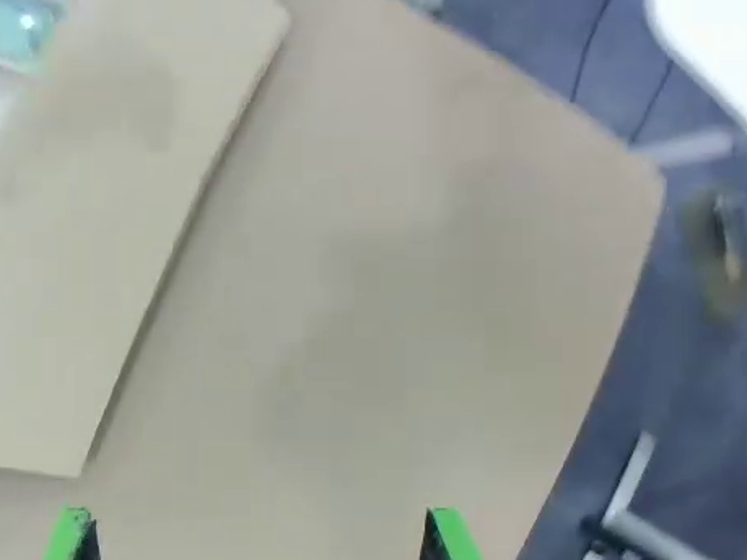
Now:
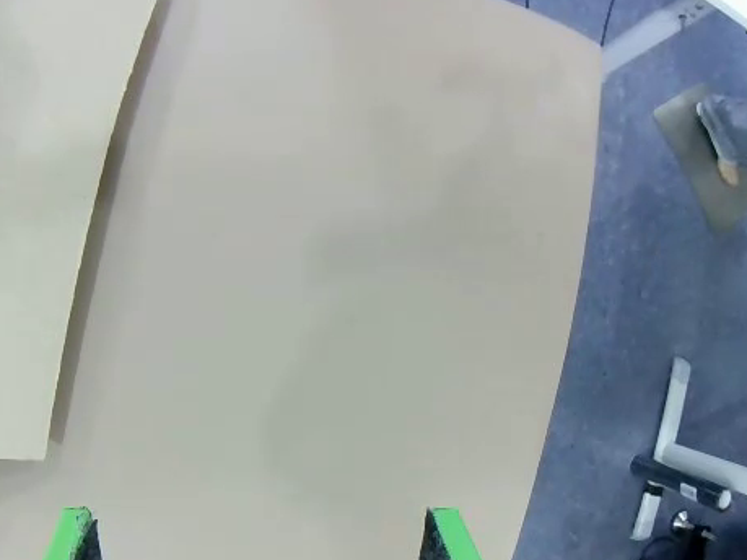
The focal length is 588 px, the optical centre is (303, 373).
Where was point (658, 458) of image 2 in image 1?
[606, 521]
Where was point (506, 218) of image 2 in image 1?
[549, 331]
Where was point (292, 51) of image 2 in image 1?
[395, 129]
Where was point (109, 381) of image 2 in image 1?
[160, 414]
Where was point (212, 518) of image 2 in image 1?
[231, 552]
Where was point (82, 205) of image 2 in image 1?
[170, 245]
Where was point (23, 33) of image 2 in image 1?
[147, 57]
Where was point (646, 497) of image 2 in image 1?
[589, 555]
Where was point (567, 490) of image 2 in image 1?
hidden
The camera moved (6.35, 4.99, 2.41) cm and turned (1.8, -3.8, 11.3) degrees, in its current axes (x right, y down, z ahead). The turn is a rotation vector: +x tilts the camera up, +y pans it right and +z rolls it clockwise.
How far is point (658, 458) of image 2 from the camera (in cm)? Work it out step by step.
Match in image 1: (606, 521)
Lens distortion: too large to triangulate
Estimated depth ≈ 137.5 cm
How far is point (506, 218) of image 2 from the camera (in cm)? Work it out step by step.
Match in image 1: (549, 331)
Lens distortion: too large to triangulate
Estimated depth ≈ 38.6 cm
